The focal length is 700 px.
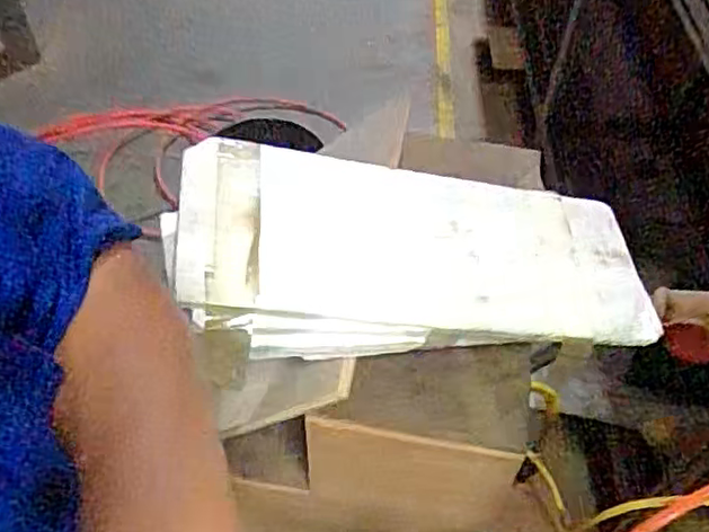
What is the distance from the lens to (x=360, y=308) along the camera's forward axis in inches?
28.18

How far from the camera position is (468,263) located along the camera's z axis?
2.604ft

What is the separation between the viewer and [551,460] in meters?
1.44

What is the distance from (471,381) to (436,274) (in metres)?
0.16

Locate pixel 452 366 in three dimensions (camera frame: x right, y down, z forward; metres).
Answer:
(0.120, 0.123, 0.845)

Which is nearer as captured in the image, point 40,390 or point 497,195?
point 40,390

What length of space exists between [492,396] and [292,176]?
35.8cm

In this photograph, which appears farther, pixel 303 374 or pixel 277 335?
pixel 303 374

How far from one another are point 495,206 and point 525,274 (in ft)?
0.33

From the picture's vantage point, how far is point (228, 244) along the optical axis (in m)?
0.71

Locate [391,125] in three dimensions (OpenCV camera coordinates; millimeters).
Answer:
(59, -213, 1068)

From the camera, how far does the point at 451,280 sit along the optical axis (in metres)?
0.77

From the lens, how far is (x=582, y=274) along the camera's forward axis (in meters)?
0.84

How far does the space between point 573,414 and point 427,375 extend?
27.31 inches

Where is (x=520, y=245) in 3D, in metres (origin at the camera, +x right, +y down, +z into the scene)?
(0.201, -0.025, 0.837)

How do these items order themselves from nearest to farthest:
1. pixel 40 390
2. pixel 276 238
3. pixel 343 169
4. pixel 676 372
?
pixel 40 390
pixel 276 238
pixel 343 169
pixel 676 372

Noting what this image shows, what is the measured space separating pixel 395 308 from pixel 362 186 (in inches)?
6.98

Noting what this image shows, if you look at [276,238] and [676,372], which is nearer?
[276,238]

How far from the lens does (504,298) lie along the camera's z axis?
2.544ft

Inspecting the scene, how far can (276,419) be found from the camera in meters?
0.81

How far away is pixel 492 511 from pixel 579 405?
11.22 inches

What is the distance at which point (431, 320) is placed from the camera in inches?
28.93

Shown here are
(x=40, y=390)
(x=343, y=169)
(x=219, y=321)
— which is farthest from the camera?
(x=343, y=169)
